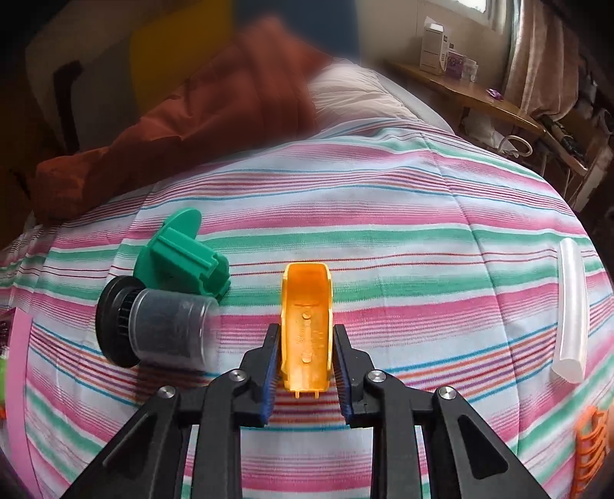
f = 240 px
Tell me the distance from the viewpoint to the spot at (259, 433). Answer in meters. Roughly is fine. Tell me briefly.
Estimated at 0.10 m.

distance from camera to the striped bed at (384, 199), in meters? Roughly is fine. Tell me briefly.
I'd estimate 0.19 m.

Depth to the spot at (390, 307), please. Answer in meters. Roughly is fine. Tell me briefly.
I'd say 0.14 m.

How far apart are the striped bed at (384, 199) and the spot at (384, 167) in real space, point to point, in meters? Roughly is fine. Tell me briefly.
Just about 0.05 m.

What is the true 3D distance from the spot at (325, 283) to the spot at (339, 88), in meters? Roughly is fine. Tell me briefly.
I'd say 0.36 m.

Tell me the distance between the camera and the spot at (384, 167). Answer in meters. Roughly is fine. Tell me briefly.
0.21 m, roughly.

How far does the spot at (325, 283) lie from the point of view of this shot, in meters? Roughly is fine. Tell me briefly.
Maybe 0.12 m.

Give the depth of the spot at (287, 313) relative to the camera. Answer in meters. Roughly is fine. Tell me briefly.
Depth: 0.12 m.

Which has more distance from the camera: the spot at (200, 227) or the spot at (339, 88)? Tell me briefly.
The spot at (339, 88) is the more distant one.

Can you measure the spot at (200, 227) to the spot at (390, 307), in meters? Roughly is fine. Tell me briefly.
Approximately 0.15 m.

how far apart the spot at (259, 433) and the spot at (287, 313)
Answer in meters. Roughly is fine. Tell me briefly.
0.07 m or so.

